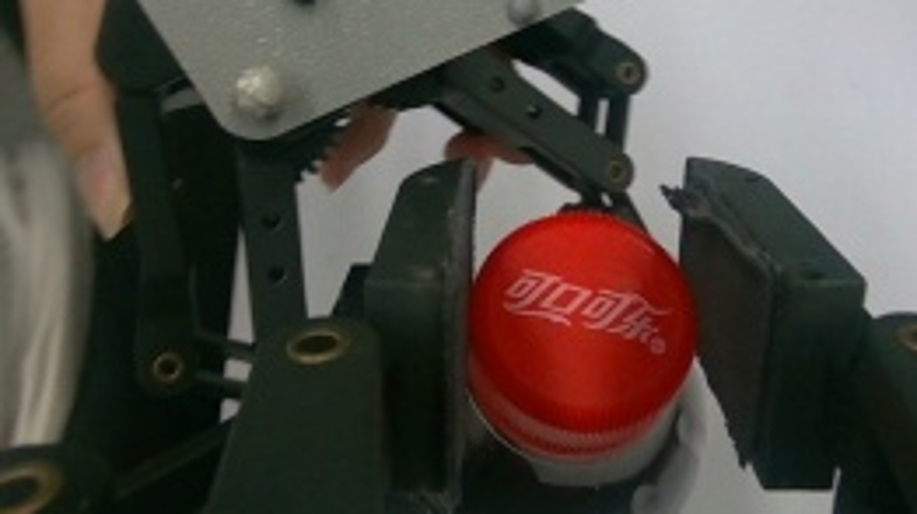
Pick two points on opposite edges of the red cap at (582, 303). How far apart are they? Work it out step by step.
Physical size ≈ 3.4 cm
Edge pixels: (582, 211), (582, 456)
Size in the image = 456 - 211 = 245 px
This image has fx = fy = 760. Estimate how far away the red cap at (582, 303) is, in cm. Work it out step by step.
Distance = focal length · physical size / size in the image = 760 · 3.4 / 245 = 10.5 cm
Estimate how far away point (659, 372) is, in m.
0.103
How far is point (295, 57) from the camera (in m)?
0.090
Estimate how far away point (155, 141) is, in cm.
13.2
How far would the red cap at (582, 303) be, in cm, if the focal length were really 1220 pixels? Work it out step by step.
Distance = focal length · physical size / size in the image = 1220 · 3.4 / 245 = 16.9 cm
